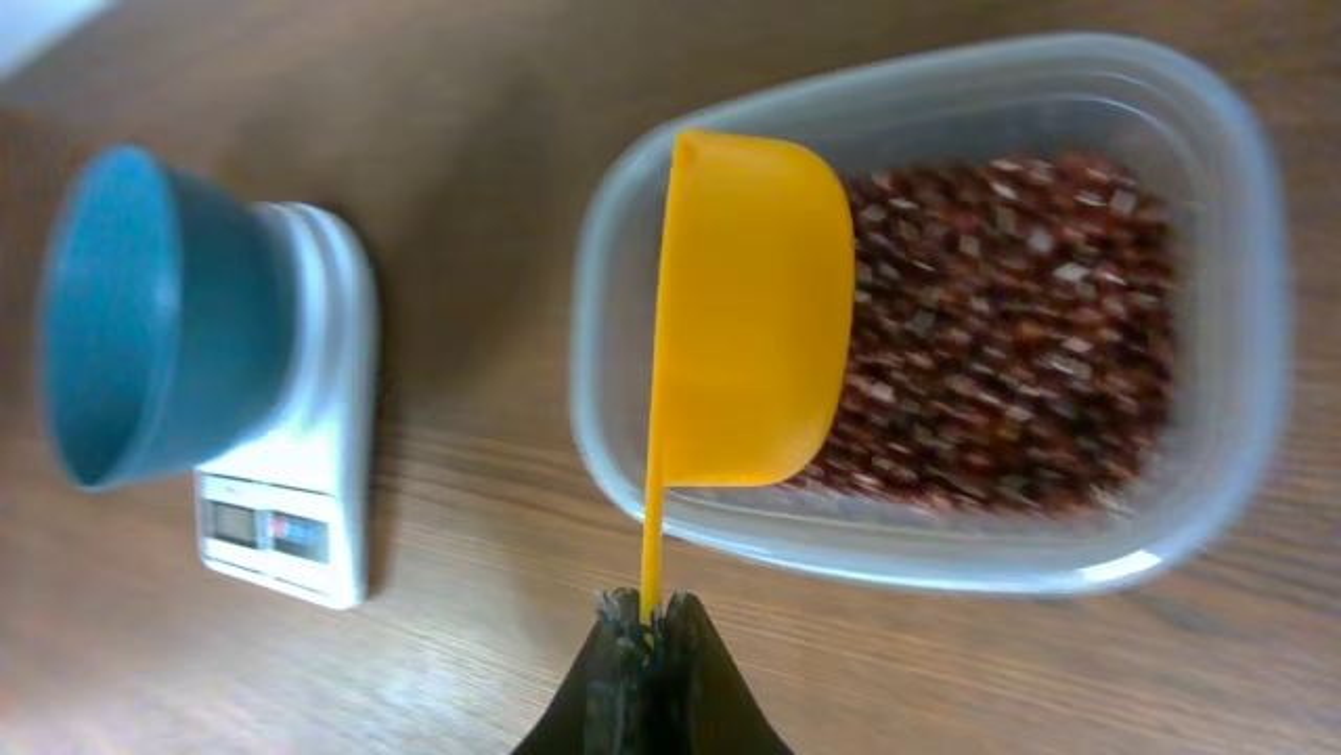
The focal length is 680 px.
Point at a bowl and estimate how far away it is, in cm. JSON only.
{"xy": [141, 248], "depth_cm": 38.5}
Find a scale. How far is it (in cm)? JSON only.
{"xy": [281, 491], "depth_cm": 38.0}
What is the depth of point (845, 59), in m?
0.246
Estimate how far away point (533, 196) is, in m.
0.325
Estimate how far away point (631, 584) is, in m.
0.276
